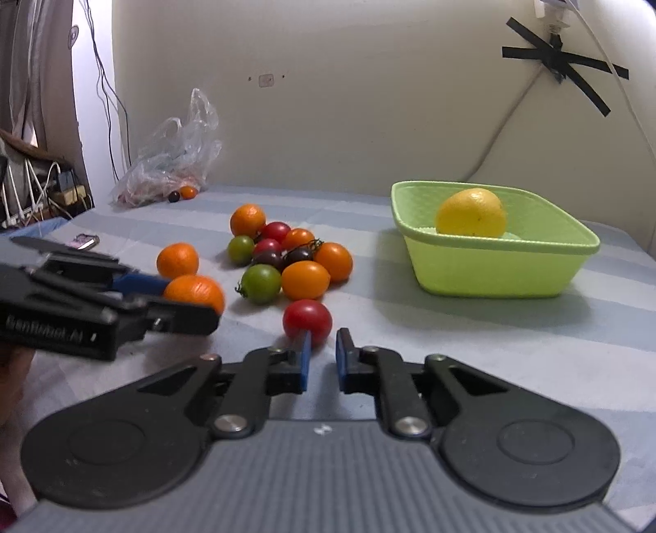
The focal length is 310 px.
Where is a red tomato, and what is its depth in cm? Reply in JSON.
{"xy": [310, 315], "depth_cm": 16.1}
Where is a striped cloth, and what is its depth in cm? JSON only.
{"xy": [513, 341], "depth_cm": 16.0}
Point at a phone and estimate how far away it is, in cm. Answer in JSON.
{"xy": [85, 241], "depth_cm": 36.7}
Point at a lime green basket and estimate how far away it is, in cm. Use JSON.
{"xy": [545, 247], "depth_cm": 15.6}
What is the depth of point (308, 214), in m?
0.397
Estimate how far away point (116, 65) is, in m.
0.618
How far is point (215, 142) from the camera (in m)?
0.579
